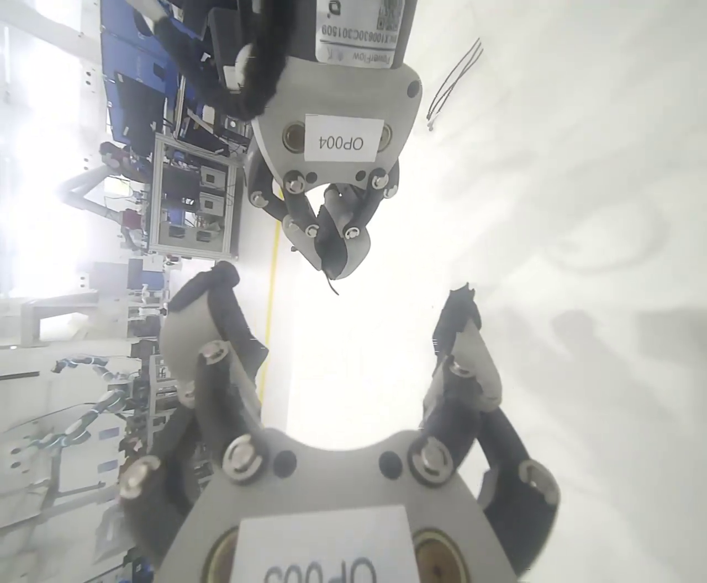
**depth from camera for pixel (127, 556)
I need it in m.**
2.926 meters

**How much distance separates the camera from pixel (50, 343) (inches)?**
147.9 inches

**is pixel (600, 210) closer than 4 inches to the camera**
No

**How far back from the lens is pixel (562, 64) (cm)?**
23.2 centimeters

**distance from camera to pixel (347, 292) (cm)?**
46.4 centimeters

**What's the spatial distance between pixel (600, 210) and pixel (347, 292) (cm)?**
33.6 centimeters

